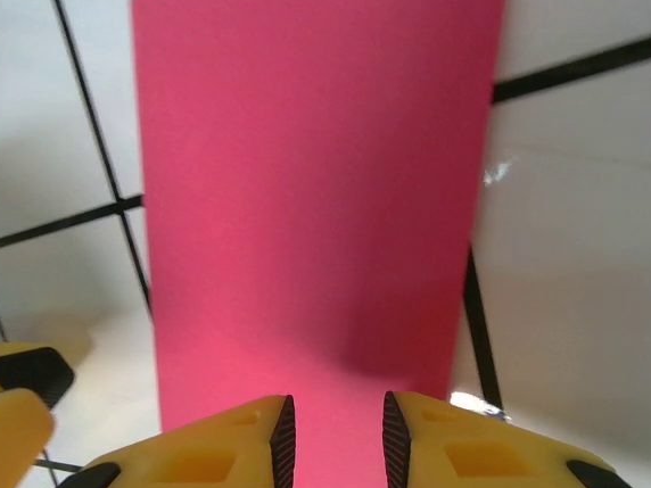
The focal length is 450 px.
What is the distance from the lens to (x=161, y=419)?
15.4cm

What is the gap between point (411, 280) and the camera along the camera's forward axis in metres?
0.10

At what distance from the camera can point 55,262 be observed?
162mm

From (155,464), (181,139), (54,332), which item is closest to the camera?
(155,464)

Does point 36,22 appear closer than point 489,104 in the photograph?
No

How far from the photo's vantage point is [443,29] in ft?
0.28

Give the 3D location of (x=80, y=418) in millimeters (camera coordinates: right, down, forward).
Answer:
(-99, 70, 179)

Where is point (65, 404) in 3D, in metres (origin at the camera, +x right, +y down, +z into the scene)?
(-0.107, 0.066, 0.183)

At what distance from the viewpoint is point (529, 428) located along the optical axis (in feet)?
0.31

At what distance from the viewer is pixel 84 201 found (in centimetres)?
14.7

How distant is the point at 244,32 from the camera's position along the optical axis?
0.10 meters

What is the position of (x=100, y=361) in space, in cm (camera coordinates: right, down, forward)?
(-8.2, 4.3, 16.3)

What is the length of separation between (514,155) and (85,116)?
123 millimetres

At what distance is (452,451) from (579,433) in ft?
0.13

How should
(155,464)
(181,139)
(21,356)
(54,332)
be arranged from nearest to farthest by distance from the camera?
(155,464), (181,139), (21,356), (54,332)

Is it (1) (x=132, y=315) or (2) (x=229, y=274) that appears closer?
(2) (x=229, y=274)

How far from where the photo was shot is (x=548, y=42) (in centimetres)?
7.8

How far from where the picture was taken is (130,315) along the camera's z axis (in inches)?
5.87

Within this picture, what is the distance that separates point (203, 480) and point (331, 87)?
0.262 ft

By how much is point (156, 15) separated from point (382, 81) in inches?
2.56

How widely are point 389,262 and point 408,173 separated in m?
0.02

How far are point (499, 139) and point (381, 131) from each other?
0.078 ft
